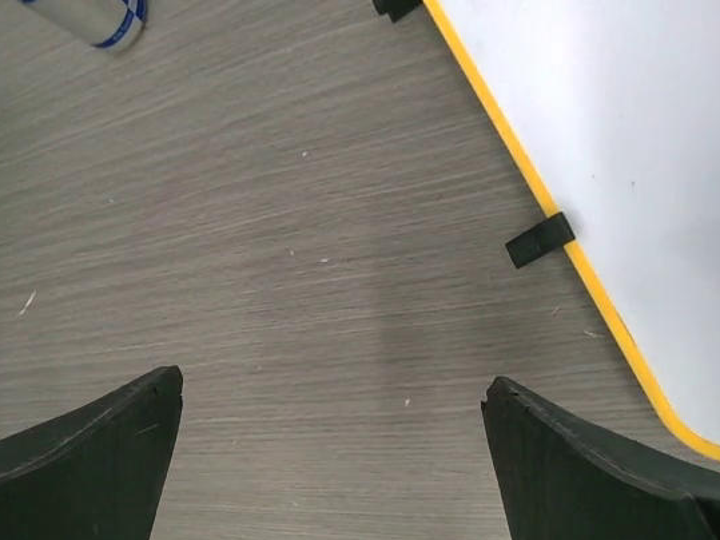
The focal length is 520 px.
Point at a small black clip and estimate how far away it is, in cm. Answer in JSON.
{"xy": [549, 234], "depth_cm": 21.3}
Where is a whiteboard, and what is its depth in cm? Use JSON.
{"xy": [627, 103], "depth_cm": 20.0}
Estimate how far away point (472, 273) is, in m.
0.261
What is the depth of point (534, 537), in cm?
11.1
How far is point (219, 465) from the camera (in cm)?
32.2
